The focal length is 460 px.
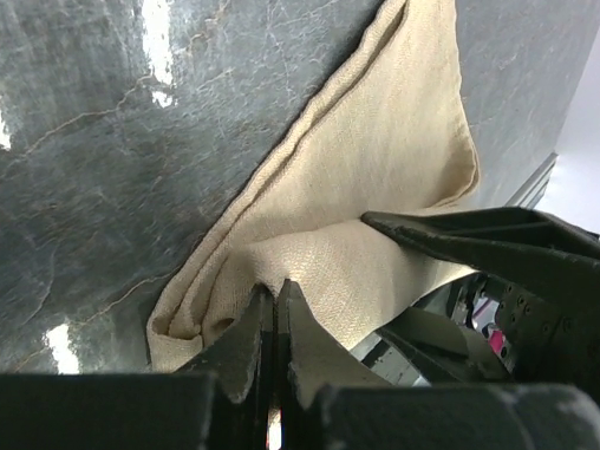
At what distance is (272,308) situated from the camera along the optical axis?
11.8 cm

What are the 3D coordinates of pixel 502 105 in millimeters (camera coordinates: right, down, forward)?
(159, -94, 369)

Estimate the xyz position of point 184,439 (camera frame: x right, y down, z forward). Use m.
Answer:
(-0.008, 0.015, 0.032)

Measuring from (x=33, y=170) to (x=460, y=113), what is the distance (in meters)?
0.232

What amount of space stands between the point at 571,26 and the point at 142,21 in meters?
0.491

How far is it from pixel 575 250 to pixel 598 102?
1.988 feet

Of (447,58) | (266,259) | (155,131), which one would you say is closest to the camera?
(155,131)

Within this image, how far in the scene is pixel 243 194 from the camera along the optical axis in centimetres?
15.1

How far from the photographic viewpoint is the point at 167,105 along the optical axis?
0.115m

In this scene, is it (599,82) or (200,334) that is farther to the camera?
(599,82)

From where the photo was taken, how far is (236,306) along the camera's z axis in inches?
5.75

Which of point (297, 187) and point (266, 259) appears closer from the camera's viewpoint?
point (266, 259)

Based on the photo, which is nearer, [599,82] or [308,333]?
[308,333]

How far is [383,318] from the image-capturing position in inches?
7.80

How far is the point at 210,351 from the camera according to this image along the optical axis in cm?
8.9

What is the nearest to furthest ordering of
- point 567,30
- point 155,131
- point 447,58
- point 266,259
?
point 155,131
point 266,259
point 447,58
point 567,30

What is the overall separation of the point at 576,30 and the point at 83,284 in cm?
55.5

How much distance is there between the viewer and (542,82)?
45.0 centimetres

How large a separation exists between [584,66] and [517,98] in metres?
0.305

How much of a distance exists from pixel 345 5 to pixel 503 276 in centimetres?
11.4

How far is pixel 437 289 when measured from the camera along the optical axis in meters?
0.426

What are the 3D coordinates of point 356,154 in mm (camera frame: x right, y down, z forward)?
(23, -30, 197)

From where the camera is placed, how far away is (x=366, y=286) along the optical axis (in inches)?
7.26
